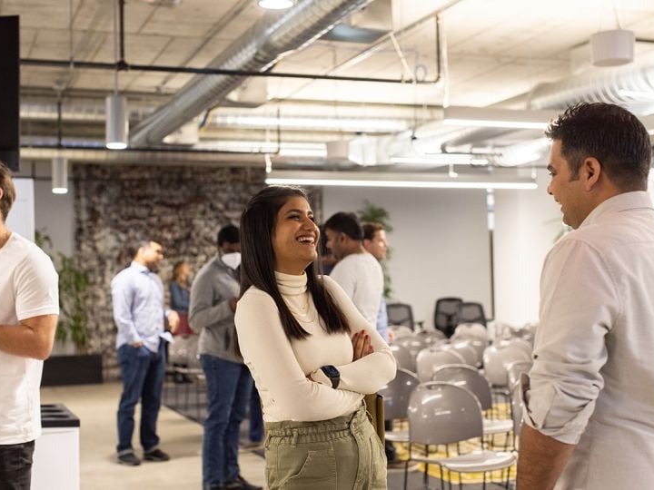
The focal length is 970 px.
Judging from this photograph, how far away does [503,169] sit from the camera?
697 inches

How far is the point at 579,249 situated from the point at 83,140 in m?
12.8

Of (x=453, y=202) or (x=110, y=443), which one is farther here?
(x=453, y=202)

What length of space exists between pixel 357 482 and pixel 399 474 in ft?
15.1

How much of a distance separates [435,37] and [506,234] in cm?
803

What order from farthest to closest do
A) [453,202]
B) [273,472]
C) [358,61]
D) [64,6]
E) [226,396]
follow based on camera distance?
[453,202] > [358,61] > [64,6] > [226,396] > [273,472]

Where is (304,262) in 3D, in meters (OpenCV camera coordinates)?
(-0.06, 0.05, 2.77)

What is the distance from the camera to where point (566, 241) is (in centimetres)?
189

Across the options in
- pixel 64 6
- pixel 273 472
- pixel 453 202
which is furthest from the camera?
pixel 453 202

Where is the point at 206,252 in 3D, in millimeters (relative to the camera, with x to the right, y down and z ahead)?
(-2120, 136, 17043)

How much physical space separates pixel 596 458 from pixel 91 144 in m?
12.6

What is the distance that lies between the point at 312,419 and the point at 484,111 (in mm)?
5306

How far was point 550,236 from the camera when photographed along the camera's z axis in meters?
17.0

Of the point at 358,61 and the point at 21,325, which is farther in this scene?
the point at 358,61

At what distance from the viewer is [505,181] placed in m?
12.9

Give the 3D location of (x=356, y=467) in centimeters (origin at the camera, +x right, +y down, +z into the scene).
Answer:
(8, 60, 262)

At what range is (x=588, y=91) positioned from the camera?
369 inches

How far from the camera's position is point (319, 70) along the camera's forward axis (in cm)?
1186

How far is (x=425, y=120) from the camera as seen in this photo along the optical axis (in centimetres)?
1376

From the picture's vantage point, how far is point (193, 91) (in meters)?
10.1

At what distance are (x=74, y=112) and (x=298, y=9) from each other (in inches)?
259

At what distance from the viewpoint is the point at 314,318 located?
277 centimetres

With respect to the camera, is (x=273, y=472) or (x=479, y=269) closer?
(x=273, y=472)
